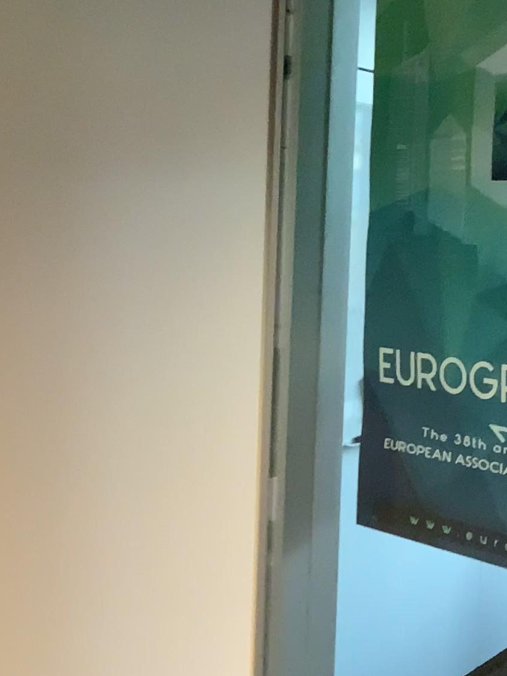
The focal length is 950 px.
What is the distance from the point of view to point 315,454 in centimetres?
90

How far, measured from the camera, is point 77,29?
1027 millimetres

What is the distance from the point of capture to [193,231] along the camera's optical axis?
0.92m

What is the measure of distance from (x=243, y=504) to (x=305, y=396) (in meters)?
0.12

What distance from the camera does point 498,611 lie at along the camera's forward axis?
2438mm

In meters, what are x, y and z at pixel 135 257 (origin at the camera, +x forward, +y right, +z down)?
(0.98, -0.12, -0.08)

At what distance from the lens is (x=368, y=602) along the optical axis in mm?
2912

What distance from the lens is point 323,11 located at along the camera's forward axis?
0.85 metres

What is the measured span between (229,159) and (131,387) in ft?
0.88

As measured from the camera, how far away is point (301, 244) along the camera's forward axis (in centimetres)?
87

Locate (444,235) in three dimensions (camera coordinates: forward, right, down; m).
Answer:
(0.85, 0.17, -0.09)

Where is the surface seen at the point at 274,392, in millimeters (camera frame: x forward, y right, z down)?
(877, 19, 49)

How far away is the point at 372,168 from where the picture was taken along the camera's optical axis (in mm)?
914

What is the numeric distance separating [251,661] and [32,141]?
2.00 ft

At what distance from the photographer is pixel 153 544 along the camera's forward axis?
3.25 feet
